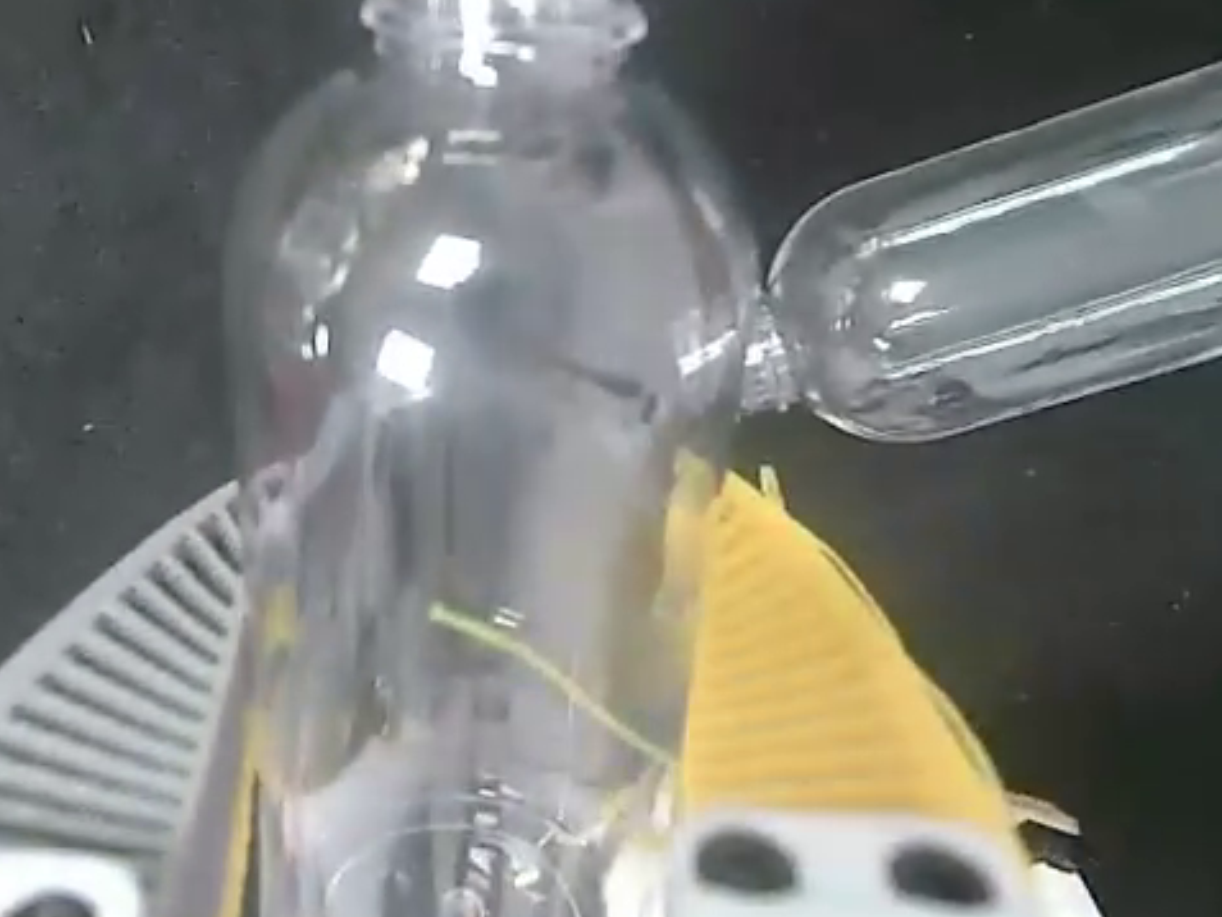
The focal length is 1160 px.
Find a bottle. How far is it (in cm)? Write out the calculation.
Position in the image: (1128, 239)
Opposite edges: (1007, 134), (1089, 393)
Apparent size = √((1089 − 1007)² + (393 − 134)²) = 272 px
Physical size ≈ 4.8 cm
Distance from the camera = focal length × physical size ÷ apparent size = 1160 × 4.8 ÷ 272 = 20.5 cm
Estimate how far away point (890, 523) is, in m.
0.215
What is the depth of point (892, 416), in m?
0.206
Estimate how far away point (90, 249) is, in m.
0.210
